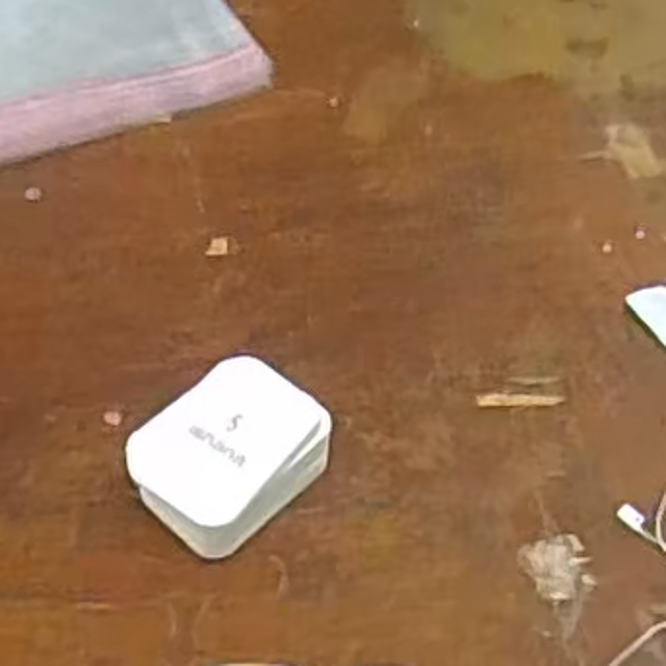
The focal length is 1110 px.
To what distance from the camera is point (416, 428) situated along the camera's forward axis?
48.8 centimetres

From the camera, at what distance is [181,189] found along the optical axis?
1.896 ft

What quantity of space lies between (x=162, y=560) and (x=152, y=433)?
0.161ft

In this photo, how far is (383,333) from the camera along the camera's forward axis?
519mm

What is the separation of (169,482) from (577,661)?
0.543 ft

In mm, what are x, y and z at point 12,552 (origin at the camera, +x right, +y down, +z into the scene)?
(-125, 85, 441)

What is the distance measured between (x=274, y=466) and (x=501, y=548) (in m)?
0.10

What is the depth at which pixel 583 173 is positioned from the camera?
596 millimetres

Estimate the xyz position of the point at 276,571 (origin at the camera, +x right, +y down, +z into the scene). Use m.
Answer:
(-0.022, 0.092, 0.441)

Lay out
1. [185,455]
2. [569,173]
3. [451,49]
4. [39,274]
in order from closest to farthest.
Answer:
[185,455]
[39,274]
[569,173]
[451,49]

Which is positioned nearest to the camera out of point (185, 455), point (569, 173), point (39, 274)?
point (185, 455)

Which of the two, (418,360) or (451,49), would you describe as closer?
(418,360)

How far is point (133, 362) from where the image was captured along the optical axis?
0.51 m

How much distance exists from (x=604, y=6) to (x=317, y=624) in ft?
1.48

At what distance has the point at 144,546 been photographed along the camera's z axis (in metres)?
0.44

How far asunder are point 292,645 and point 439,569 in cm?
6.6

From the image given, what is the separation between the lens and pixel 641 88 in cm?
64.6

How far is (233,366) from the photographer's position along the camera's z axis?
1.519ft

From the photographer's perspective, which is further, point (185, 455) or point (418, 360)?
point (418, 360)

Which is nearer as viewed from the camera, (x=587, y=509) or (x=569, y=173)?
(x=587, y=509)

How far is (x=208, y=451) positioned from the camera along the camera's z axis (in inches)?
17.10

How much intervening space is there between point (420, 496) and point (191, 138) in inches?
9.74

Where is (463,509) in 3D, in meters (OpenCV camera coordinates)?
(0.053, 0.072, 0.464)
